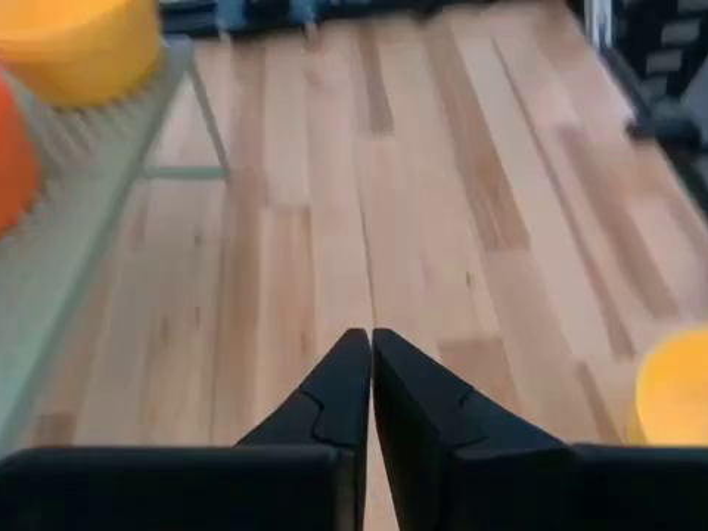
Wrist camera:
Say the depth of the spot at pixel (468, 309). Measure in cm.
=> 36.4
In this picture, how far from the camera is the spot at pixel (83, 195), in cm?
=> 26.5
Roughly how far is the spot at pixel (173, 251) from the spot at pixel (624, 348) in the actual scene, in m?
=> 0.359
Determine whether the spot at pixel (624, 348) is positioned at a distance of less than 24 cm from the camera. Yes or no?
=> no
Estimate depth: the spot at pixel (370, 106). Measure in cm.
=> 50.1
